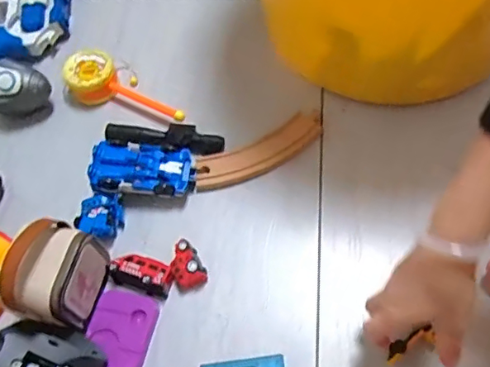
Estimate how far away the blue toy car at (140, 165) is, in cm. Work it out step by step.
Opposite edges: (88, 165), (195, 178)
Actual size: about 12.3 cm
Apparent size = sqrt((195 - 88)^2 + (178 - 165)^2) = 108 px
Focal length: about 520 px
Depth = focal length * actual size / apparent size = 520 * 12.3 / 108 = 59.2 cm
